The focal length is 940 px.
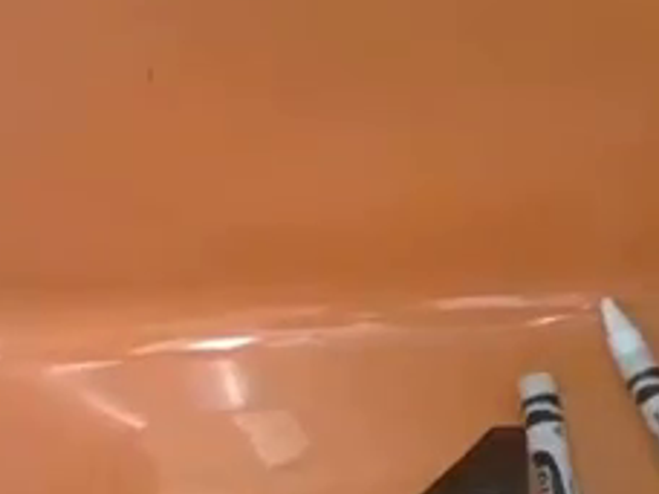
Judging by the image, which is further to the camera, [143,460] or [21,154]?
[143,460]

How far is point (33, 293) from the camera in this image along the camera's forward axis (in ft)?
0.728

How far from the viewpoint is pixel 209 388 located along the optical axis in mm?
221

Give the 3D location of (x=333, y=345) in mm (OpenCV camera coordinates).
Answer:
(2, 23, 222)

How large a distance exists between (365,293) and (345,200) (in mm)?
33

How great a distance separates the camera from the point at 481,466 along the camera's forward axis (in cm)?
9.1

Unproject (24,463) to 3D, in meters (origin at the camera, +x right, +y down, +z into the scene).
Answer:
(-0.064, 0.047, 0.219)

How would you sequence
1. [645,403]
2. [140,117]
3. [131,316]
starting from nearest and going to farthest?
[140,117] < [645,403] < [131,316]

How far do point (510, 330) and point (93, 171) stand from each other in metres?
0.094

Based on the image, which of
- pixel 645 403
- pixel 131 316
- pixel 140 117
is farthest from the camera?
pixel 131 316

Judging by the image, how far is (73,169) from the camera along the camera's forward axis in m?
0.188

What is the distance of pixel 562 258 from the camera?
0.680ft

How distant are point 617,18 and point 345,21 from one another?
0.044 metres

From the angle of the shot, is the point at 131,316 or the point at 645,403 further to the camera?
the point at 131,316

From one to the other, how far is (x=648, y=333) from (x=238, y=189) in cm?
9.7

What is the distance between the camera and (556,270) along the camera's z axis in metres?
0.211

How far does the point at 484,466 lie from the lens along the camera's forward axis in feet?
0.299

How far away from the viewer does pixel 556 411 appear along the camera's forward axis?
7.96 inches

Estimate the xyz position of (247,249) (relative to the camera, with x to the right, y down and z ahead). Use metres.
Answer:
(-0.016, 0.001, 0.209)

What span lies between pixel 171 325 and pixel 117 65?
77 mm

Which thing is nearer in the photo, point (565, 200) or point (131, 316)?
point (565, 200)

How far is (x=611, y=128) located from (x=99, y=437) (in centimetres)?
13.0

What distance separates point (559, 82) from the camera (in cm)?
16.3
